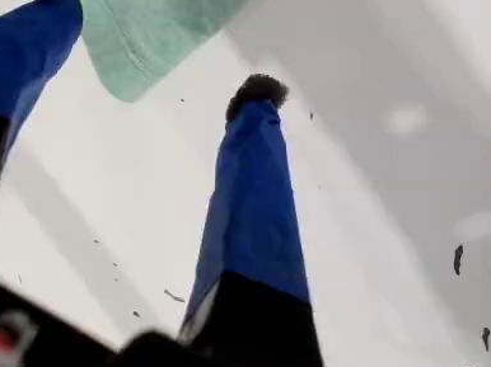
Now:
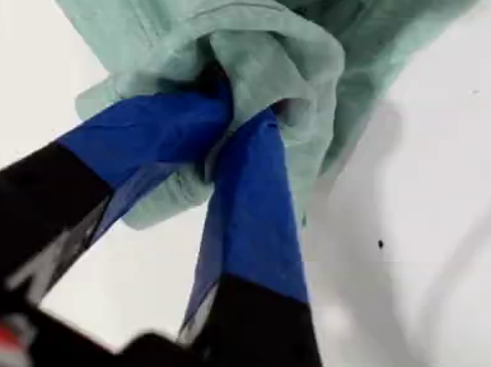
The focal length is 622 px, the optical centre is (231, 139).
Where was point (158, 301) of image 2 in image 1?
[356, 82]
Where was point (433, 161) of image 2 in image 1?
out of view
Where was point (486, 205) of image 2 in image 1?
out of view
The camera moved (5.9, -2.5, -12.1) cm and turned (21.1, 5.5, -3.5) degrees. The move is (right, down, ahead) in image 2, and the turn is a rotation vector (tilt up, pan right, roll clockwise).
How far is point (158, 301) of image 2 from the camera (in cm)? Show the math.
Match in image 1: (356, 82)
Lens distortion: small
With the camera's turn undone = (356, 82) rotated by (-21.1, -5.5, 3.5) degrees = (294, 321)
Shift in x = 294 − 158 = 136 px
Pixels from centre = 294 − 231 = 63 px
Depth = (focal length × move right − pixels from centre × move ahead) / shift = (622 × 5.9 − 63 × (-12.1)) / 136 = (3669.8 − (-762.3)) / 136 = 4432.1 / 136 = 32.6 cm
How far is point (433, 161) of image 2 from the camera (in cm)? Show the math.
Match in image 1: out of view, so can't triangulate
Depth by eye ≈ 26.3 cm
